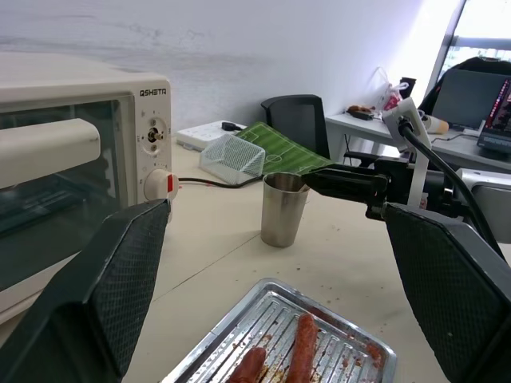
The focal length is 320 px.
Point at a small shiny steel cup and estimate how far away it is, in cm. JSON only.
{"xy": [284, 195], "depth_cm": 38.0}
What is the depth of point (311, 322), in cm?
28.2
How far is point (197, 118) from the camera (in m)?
0.84
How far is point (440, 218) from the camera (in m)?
0.08
